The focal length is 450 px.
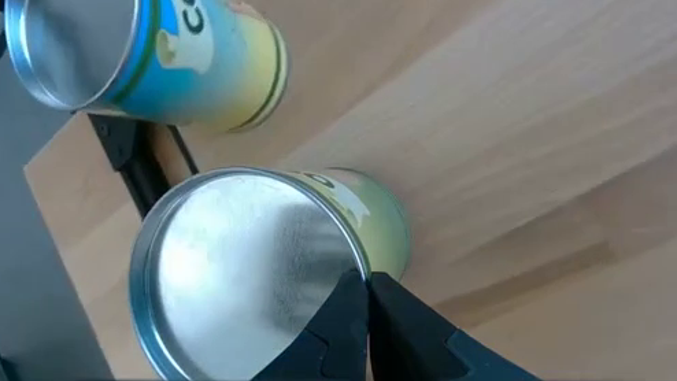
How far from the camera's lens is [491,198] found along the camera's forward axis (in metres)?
0.198

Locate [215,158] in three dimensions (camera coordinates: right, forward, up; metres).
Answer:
(-0.070, 0.253, 0.018)

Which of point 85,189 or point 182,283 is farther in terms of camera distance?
point 85,189

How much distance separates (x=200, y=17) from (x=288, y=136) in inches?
3.13

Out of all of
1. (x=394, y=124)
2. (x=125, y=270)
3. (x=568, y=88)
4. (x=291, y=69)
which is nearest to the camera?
(x=568, y=88)

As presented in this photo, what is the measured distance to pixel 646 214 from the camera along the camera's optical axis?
21.2 centimetres

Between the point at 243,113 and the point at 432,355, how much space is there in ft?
0.587

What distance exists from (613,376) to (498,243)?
84 mm

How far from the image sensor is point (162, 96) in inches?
6.66

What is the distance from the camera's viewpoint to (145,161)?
12.15 inches

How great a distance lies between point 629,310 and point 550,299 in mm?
35

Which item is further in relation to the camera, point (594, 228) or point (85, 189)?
point (85, 189)

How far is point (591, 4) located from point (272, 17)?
0.147 m

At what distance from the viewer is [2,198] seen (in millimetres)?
1781

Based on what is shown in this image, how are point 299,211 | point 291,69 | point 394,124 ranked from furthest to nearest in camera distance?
point 291,69 > point 394,124 > point 299,211

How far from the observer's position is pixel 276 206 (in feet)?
0.404

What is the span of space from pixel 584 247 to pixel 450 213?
75mm

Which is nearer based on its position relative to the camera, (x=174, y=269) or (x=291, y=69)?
(x=174, y=269)

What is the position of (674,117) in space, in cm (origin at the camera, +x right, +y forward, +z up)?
(12.7, 17.3, 2.7)

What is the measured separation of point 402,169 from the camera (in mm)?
212

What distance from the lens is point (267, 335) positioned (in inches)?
4.85

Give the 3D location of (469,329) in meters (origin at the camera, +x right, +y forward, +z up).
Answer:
(0.072, 0.244, -0.077)

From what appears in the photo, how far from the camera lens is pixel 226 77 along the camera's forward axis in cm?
19.0
